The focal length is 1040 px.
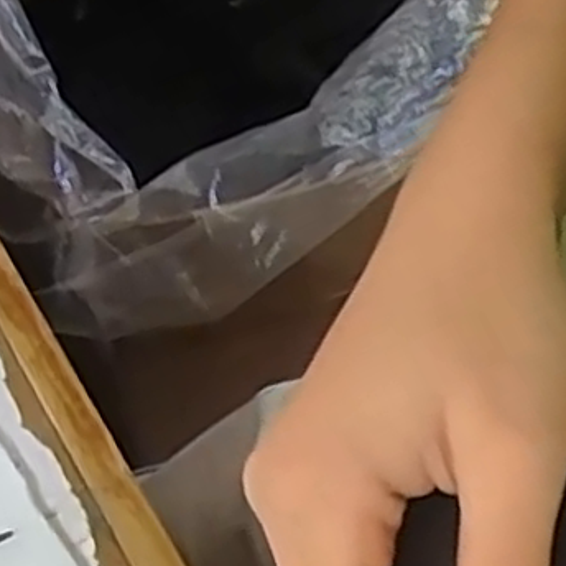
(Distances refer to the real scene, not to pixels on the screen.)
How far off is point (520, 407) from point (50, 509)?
0.23 metres

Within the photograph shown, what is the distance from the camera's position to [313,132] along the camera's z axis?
2.264ft

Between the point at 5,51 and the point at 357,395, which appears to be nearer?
the point at 357,395

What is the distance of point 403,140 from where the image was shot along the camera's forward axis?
69.6cm

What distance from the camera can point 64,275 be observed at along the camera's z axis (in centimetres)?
65.5

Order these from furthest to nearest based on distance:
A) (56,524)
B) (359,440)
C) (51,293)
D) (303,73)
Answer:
(303,73) → (51,293) → (56,524) → (359,440)

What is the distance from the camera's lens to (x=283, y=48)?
1.30 meters

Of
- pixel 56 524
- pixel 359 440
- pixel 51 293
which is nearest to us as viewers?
pixel 359 440

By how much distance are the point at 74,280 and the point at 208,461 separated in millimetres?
201

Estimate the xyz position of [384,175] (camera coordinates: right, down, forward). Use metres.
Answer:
(0.066, -0.070, 0.686)

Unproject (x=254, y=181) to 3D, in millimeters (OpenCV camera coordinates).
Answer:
(-19, -65, 669)

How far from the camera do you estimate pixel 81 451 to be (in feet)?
1.31

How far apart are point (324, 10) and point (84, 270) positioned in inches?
29.13

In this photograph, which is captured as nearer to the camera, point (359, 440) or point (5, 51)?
point (359, 440)

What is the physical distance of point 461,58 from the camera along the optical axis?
768mm

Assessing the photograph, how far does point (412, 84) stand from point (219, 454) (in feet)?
1.12

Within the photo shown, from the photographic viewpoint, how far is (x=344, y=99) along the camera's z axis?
71.0cm

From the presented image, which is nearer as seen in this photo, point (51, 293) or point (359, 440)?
point (359, 440)

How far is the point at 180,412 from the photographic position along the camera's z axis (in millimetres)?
782

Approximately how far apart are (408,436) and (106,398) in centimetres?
58.2

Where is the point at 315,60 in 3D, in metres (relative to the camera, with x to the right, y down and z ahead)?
(0.040, -0.285, 1.338)

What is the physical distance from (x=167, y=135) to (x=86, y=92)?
0.410ft

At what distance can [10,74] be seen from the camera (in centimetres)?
67.8
